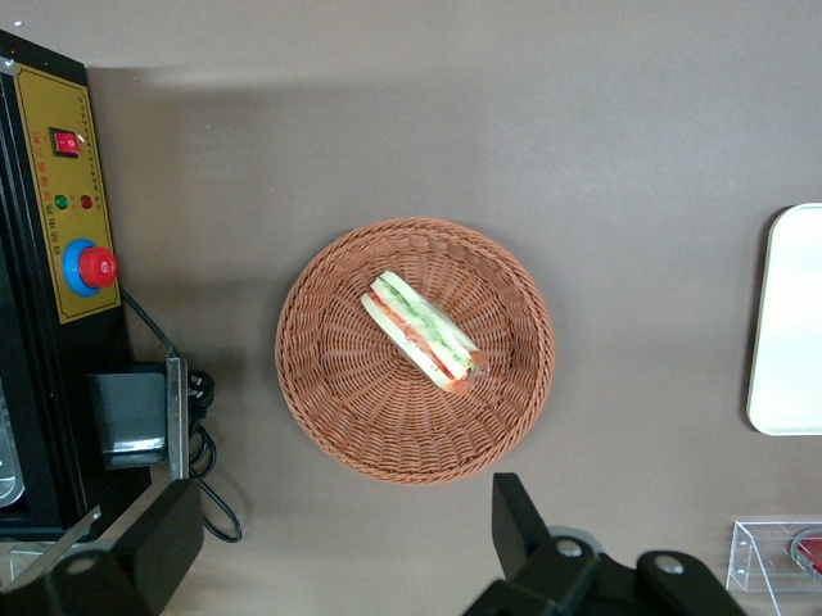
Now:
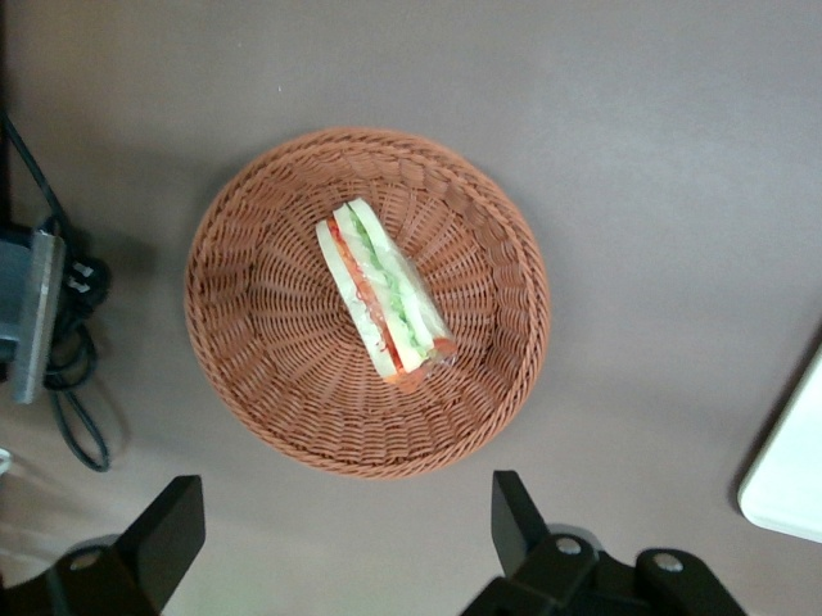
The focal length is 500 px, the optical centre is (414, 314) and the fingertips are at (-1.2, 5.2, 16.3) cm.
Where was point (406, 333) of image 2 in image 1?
[449, 353]
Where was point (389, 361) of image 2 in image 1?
[443, 376]
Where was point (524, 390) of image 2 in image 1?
[548, 376]
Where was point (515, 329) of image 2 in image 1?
[527, 332]
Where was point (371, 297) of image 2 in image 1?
[417, 336]
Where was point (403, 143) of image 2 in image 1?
[408, 224]
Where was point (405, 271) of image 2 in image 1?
[434, 312]
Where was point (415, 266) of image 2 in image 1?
[440, 307]
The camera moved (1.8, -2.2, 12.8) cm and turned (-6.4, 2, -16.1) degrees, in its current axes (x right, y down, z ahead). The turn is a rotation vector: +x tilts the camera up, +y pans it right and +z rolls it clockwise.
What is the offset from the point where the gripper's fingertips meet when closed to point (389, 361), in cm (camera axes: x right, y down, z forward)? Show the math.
Match in image 1: (443, 376)
Lens distortion: small
With the camera's turn undone = (443, 376) rotated by (6.4, -2, 16.1) degrees = (415, 324)
Parallax in y = 324 − 361 = -37 px
Pixels from centre = 324 − 314 = 10 px
Depth = (focal length × move down − pixels from centre × move ahead) / parallax = (500 × (-2.2) − 10 × 12.8) / (-37) = (-1100 − 128) / (-37) = -1228 / (-37) = 33.2 cm
Right of the camera = (x − centre x) × depth / focal length = (389 − 414) × 33.2 / 500 = -1.7 cm
Down from the camera = (y − centre y) × depth / focal length = (361 − 314) × 33.2 / 500 = 3.1 cm
Offset = (right, down, depth) − fingertips = (-1.7, 3.1, 33.2) − (-1.2, 5.2, 16.3) = (-0.5, -2.1, 16.9) cm
If I closed now, would that point be between the fingertips? no
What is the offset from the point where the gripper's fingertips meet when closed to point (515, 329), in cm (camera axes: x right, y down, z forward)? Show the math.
Match in image 1: (527, 332)
Lens distortion: small
With the camera's turn undone = (527, 332) rotated by (6.4, -2, 16.1) degrees = (507, 305)
Parallax in y = 305 − 329 = -24 px
Pixels from centre = 305 − 314 = -9 px
Depth = (focal length × move down − pixels from centre × move ahead) / parallax = (500 × (-2.2) − (-9) × 12.8) / (-24) = (-1100 − (-115.2)) / (-24) = -984.8 / (-24) = 41.0 cm
Right of the camera = (x − centre x) × depth / focal length = (515 − 414) × 41.0 / 500 = 8.3 cm
Down from the camera = (y − centre y) × depth / focal length = (329 − 314) × 41.0 / 500 = 1.2 cm
Offset = (right, down, depth) − fingertips = (8.3, 1.2, 41.0) − (-1.2, 5.2, 16.3) = (9.5, -4.0, 24.7) cm
If I closed now, would that point be between the fingertips? no
